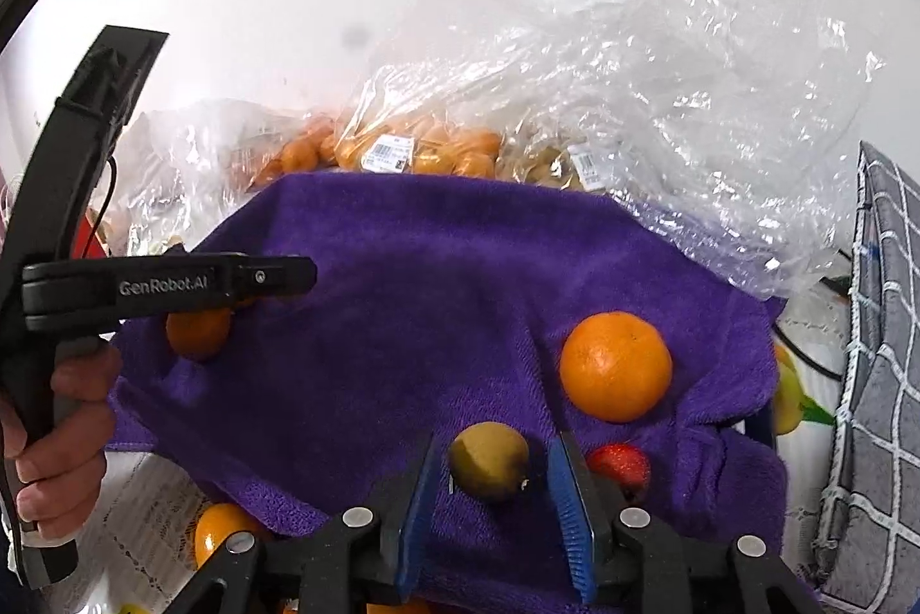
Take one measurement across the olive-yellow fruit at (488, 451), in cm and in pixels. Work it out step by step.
True size ≈ 2.7 cm
Opposite edges: (486, 500), (490, 422)
Size in pixels = √((490 - 486)² + (500 - 422)²) = 78 px
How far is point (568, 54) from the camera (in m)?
0.248
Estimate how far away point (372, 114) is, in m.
0.322
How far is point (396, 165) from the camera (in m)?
0.298
